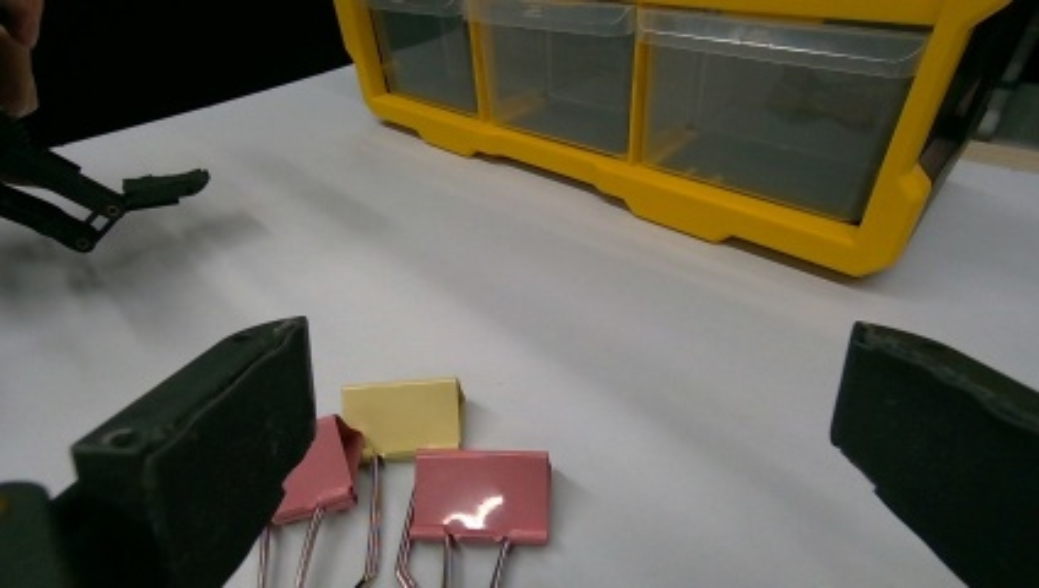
Query: Could you tell me whether the yellow clip at <403, 415> would fit into a gap 1.2 centimetres wide? Write 1 for yes and 0 for no.
Result: 0
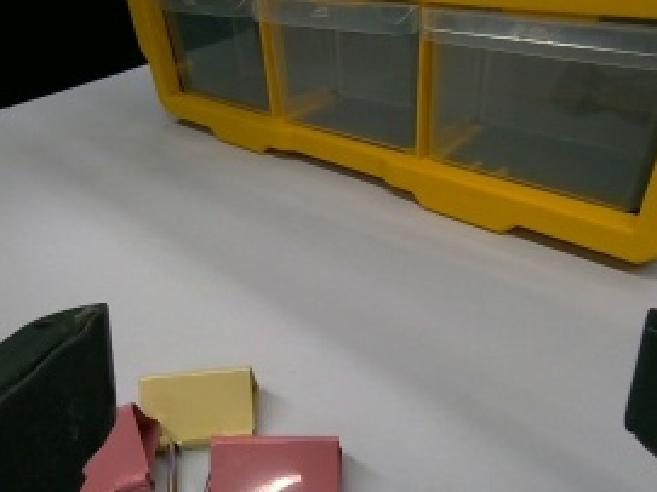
Query: Could you tell me whether the yellow binder clip at <200, 403> would fit into a gap 5.9 centimetres wide? Write 1 for yes and 0 for no.
Result: 1
